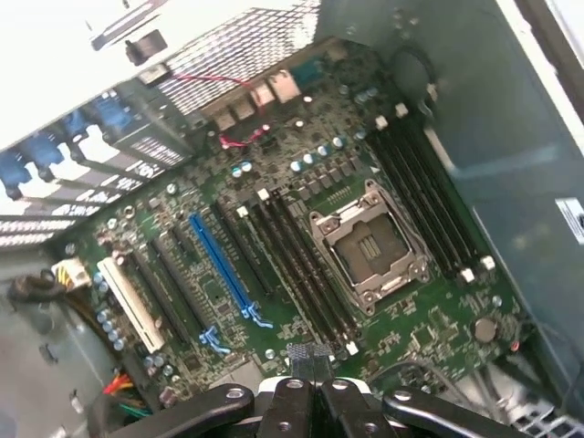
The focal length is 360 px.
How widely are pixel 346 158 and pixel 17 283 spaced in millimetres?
267

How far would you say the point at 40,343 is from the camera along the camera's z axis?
248 mm

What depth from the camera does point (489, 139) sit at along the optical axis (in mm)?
246

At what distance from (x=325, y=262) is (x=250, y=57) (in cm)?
17.2

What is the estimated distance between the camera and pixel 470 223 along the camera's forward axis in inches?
12.56

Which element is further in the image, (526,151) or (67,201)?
(67,201)

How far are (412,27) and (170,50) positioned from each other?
17.6cm

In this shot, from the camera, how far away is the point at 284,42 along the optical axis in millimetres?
249

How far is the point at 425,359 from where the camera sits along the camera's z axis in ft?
1.046

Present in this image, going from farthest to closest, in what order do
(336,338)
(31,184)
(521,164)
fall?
1. (336,338)
2. (521,164)
3. (31,184)

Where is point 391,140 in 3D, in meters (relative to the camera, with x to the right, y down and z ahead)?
(0.089, -0.072, 0.316)

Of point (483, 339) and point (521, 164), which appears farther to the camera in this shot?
point (483, 339)

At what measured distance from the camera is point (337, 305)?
1.027 ft

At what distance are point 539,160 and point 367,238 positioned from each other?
0.141 meters

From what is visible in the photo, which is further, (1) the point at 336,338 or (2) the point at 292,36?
(1) the point at 336,338

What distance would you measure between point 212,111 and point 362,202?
0.147 meters

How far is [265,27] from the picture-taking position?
21.6cm

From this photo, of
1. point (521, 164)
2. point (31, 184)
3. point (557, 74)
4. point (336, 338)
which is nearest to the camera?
point (557, 74)

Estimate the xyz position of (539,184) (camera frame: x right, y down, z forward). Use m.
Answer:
(0.156, -0.024, 0.223)

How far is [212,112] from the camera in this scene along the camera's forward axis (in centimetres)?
29.0

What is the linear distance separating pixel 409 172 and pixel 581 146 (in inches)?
6.02

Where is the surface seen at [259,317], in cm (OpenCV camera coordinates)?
(-2.7, 7.9, 30.3)

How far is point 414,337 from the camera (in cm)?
31.8
